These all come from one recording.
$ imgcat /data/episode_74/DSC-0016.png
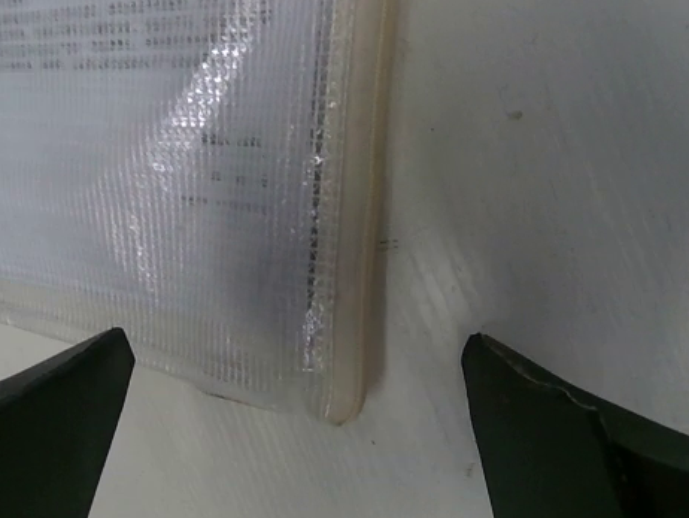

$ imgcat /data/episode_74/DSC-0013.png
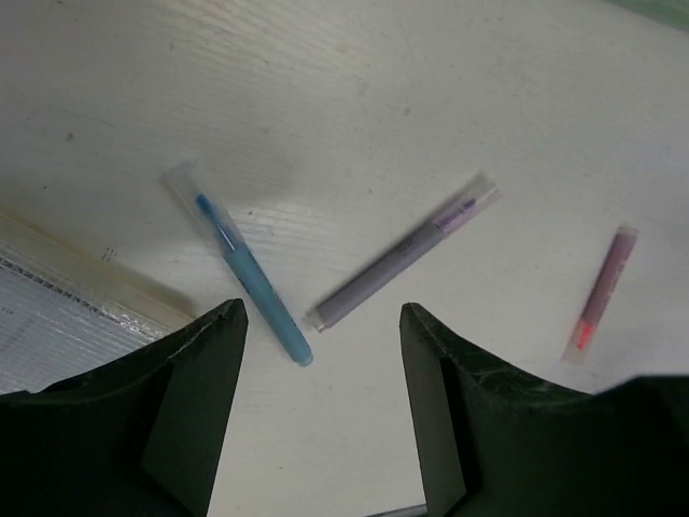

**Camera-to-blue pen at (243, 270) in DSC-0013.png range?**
about 18.4 centimeters

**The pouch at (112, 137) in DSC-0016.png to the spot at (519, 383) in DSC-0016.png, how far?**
about 14.3 centimeters

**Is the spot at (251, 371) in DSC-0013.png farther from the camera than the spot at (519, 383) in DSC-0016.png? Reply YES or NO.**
YES

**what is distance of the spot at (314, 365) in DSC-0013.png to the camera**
about 23.8 centimeters

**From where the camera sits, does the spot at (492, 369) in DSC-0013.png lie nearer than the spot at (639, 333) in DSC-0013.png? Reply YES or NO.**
YES

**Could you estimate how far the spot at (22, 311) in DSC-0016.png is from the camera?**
about 22.9 centimeters

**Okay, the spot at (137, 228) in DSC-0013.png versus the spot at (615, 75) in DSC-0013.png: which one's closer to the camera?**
the spot at (137, 228) in DSC-0013.png

